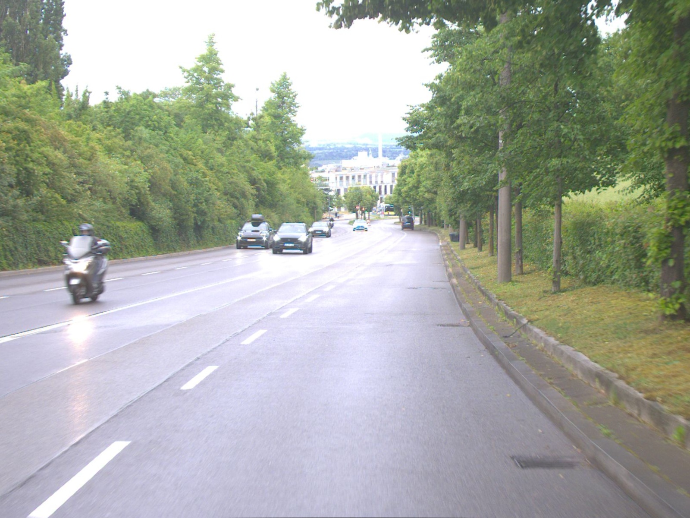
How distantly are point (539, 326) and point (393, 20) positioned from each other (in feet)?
15.3

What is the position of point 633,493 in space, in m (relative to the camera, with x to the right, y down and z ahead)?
(1.69, 1.36, 8.66)

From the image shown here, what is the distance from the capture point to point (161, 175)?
69.6 m

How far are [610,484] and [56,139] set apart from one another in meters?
42.2

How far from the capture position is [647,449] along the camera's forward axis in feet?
31.4

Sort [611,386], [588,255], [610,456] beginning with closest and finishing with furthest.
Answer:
1. [610,456]
2. [611,386]
3. [588,255]

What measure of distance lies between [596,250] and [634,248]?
14.7 ft

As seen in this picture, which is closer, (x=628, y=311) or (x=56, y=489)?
(x=56, y=489)

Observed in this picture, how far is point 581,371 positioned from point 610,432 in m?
4.15

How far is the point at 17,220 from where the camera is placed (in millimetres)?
45596

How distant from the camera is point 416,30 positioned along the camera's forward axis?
56.5 feet

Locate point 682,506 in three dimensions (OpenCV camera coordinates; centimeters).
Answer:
(176, 128, 771)

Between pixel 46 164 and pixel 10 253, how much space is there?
594 centimetres

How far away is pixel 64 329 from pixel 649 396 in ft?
42.6

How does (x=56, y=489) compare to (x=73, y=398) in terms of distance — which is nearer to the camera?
(x=56, y=489)

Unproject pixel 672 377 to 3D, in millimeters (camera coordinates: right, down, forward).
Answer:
(2611, 939, 11793)

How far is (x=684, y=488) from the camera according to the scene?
8.18 metres

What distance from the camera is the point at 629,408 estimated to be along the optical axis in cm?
1151

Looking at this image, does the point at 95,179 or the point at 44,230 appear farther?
the point at 95,179

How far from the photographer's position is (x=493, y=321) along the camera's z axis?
22826mm

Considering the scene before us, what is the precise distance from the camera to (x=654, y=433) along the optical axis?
10.2 metres

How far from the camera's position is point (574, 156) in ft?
81.7

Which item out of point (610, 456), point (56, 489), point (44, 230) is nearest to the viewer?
point (56, 489)
